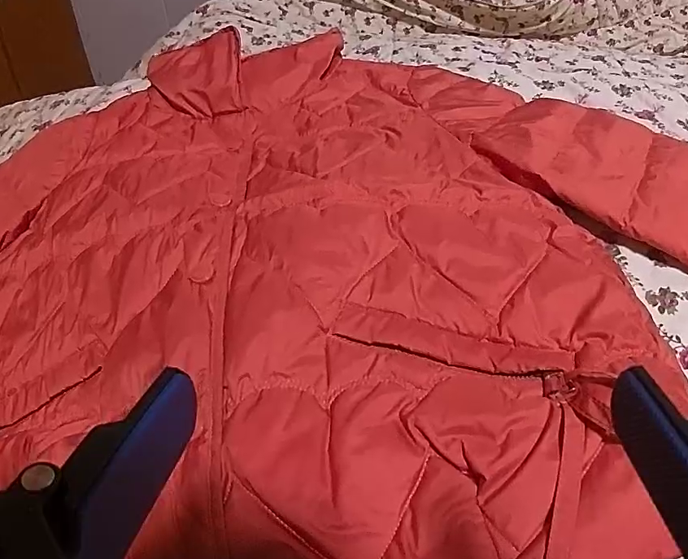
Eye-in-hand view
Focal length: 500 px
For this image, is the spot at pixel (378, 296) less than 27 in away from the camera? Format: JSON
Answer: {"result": true}
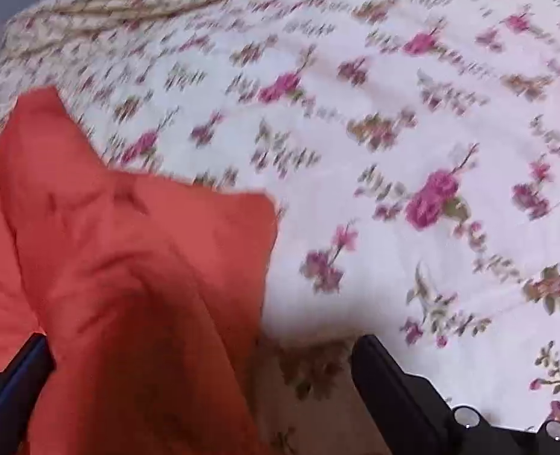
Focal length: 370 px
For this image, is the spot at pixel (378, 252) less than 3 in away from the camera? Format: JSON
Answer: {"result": false}
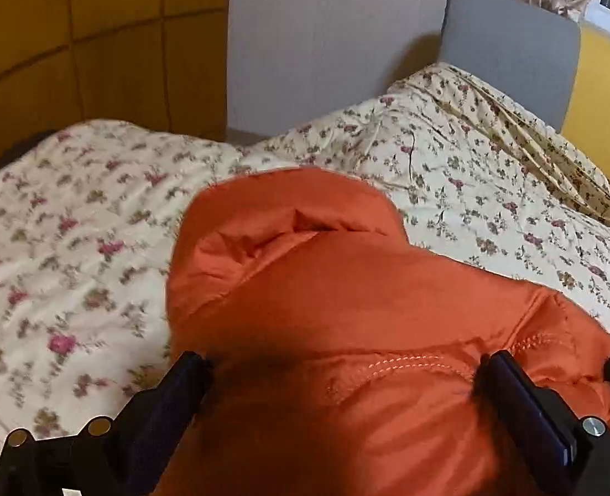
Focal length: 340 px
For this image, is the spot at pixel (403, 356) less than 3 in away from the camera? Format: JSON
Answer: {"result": false}
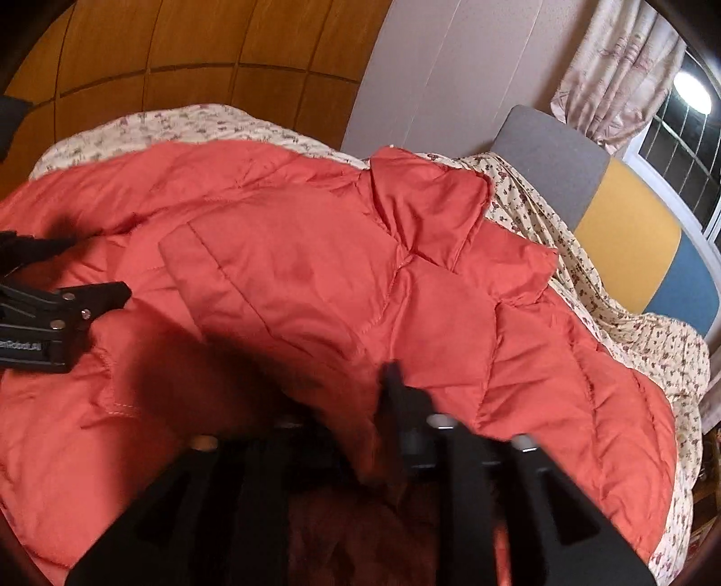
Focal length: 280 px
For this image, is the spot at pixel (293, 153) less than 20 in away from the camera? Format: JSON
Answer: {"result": true}
